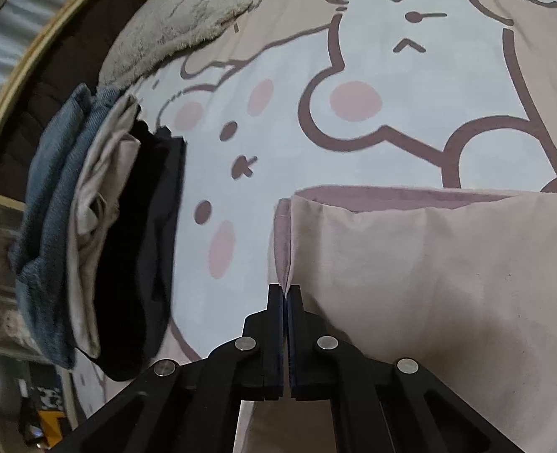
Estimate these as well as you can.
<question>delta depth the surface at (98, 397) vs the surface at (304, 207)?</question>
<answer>about 11.8 centimeters</answer>
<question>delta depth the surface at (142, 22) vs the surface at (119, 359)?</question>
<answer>about 15.4 centimeters</answer>
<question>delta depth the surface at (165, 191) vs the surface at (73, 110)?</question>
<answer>about 8.2 centimeters</answer>
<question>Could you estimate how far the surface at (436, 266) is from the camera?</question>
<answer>about 11.4 centimeters</answer>
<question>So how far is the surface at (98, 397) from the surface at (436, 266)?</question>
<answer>about 48.1 centimeters</answer>
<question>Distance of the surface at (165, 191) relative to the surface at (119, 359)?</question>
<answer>about 18.0 centimeters</answer>
